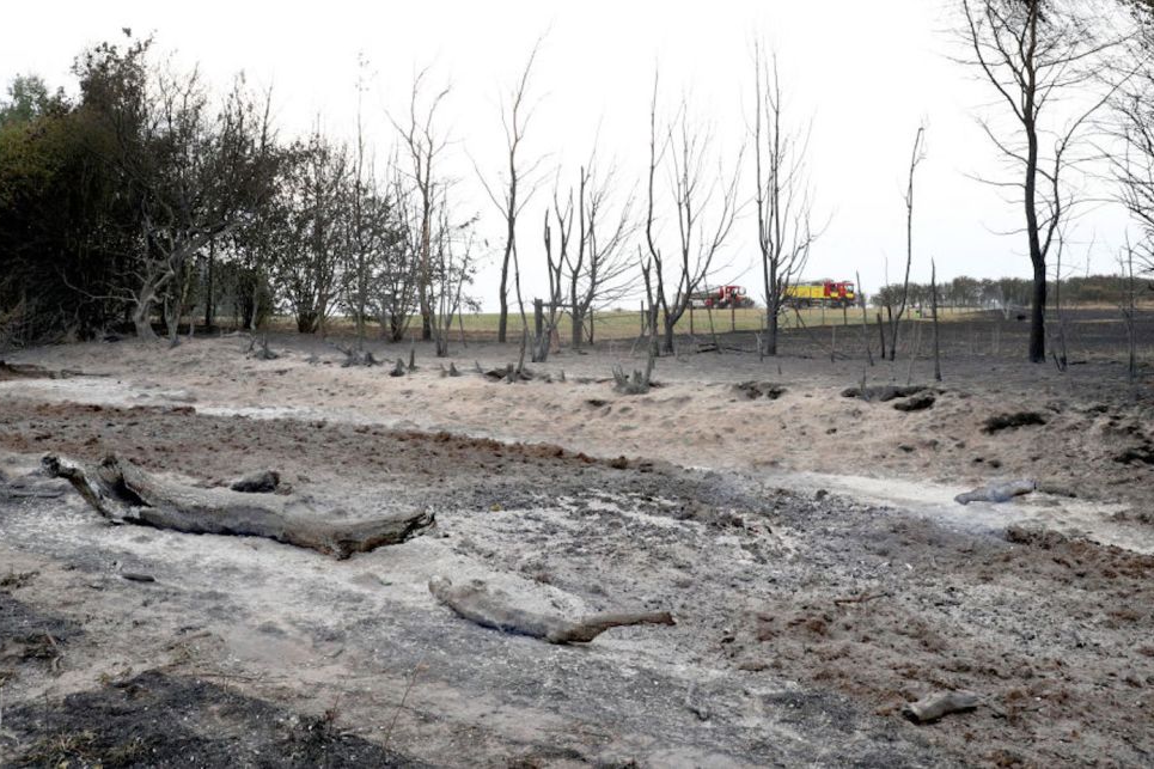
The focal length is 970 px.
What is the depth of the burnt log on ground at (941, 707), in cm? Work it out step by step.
Opposite edges: (905, 716), (976, 695)
Physical span ≈ 32.1 cm
Span in the image = √((976 - 905)² + (716 - 695)²) = 74 px
Depth = focal length · physical span / span in the image = 970 · 32.1 / 74 = 420.8 cm
